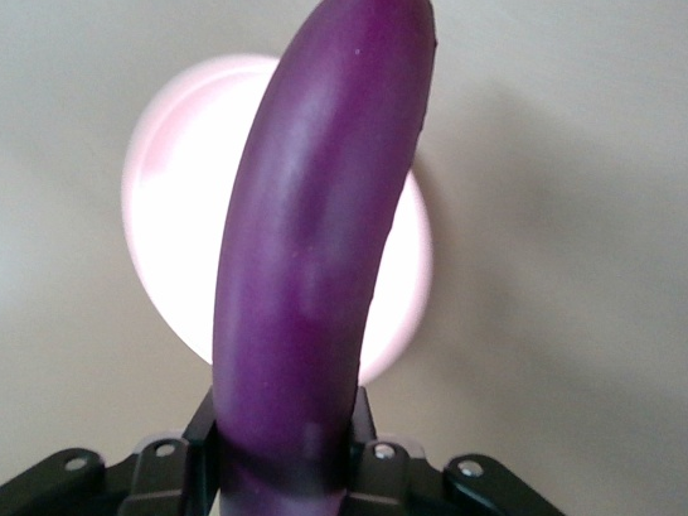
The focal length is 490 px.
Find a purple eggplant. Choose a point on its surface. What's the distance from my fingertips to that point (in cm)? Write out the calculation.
Where the fingertips would meet: pixel (287, 431), depth ≈ 16.4 cm
Purple eggplant: pixel (332, 140), depth ≈ 9.1 cm
Ahead = object depth - fingertip depth = 9.1 - 16.4 = -7.3 cm
Right of the fingertips ≈ 1.3 cm
Down from the fingertips ≈ -8.2 cm
Total distance = sqrt(ahead^2 + right^2 + down^2) = sqrt((-7.3)^2 + 1.3^2 + (-8.2)^2) = 11.1 cm
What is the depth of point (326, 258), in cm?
9.9
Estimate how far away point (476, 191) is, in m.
0.253
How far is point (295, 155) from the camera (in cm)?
9.4
